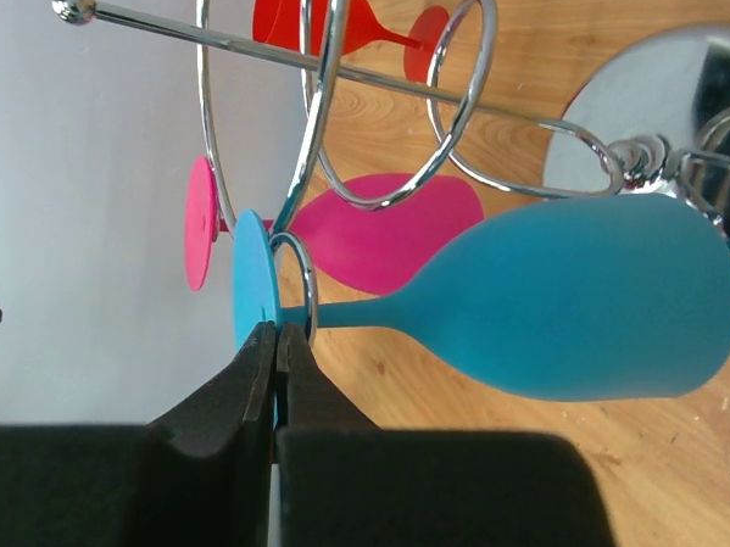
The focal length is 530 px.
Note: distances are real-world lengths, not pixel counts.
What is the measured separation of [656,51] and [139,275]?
742mm

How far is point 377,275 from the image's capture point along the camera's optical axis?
31.2 cm

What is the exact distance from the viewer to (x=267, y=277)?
0.492 ft

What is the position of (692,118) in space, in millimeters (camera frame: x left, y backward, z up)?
(-162, -279, 77)

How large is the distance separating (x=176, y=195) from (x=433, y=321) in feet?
2.31

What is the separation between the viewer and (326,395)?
0.09 meters

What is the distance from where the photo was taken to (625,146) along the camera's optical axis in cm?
29.5

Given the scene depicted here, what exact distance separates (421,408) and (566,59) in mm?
312

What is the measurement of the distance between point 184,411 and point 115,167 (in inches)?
29.80

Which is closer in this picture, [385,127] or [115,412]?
[385,127]

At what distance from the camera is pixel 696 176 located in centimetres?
27.7

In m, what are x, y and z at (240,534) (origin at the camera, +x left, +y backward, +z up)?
(0.015, -0.060, -0.030)

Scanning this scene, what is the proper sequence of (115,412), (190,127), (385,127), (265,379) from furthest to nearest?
(115,412), (190,127), (385,127), (265,379)

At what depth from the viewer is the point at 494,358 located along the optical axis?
0.565ft

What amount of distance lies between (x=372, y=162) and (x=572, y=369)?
457 mm

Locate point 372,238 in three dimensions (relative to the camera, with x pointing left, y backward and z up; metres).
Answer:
(-0.003, -0.306, 0.020)

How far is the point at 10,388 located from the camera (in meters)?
0.79

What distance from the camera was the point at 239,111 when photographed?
780 millimetres

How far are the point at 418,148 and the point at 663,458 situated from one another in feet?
1.08

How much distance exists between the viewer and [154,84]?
0.71m

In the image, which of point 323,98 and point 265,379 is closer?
point 265,379

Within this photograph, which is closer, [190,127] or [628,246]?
[628,246]

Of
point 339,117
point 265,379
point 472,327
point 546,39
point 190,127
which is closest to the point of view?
point 265,379
